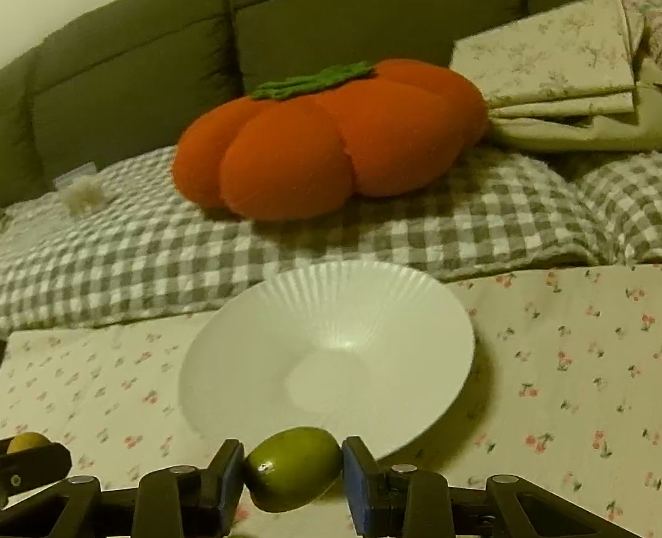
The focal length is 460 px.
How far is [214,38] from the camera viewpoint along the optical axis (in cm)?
86.3

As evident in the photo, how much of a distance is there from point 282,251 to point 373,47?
549mm

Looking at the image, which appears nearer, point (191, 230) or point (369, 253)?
point (369, 253)

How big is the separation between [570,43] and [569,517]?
621 millimetres

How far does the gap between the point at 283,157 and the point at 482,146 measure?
28.0 cm

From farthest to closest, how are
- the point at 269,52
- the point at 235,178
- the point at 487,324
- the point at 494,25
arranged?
the point at 269,52 > the point at 494,25 > the point at 235,178 > the point at 487,324

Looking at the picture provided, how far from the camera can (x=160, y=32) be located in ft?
2.865

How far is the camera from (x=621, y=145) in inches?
18.11

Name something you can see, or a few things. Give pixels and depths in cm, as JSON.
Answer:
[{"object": "wide white ribbed plate", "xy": [431, 306], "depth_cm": 33.7}, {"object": "glossy green oval fruit", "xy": [292, 469], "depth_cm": 12.0}]

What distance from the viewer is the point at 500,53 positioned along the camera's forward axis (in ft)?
1.966

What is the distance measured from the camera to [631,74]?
0.422 m

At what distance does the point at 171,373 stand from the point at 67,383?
0.431ft

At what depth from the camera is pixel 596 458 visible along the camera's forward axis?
0.757 feet

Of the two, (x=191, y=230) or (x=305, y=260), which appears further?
(x=191, y=230)

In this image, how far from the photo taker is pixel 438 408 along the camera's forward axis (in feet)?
0.826

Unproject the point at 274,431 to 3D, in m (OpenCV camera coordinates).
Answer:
(-0.037, 0.107, 0.293)

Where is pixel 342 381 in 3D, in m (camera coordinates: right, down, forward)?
(0.009, 0.082, 0.332)

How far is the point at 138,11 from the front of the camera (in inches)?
34.99
